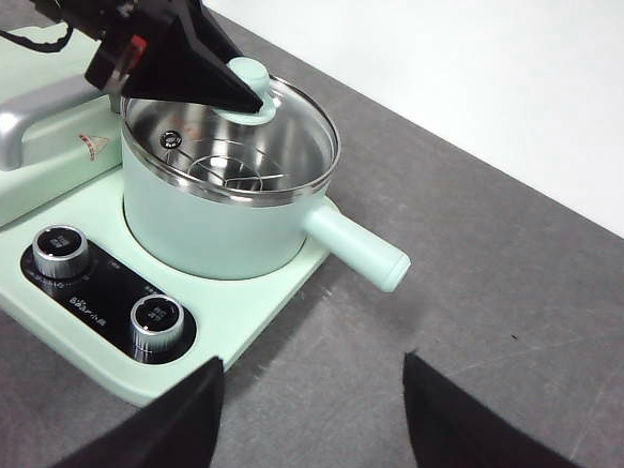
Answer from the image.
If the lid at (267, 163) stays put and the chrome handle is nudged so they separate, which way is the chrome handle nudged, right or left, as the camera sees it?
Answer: left
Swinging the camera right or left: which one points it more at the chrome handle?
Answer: left
